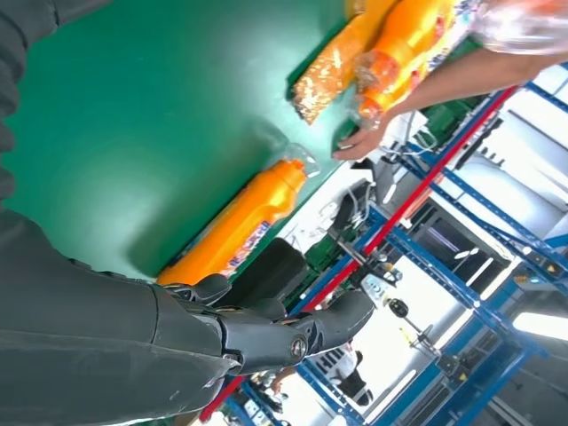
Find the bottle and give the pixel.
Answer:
(233, 222)

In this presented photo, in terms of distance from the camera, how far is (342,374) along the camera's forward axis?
337.3 cm

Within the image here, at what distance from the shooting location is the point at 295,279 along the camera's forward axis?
951mm

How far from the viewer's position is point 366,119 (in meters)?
0.624

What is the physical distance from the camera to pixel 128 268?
491 mm
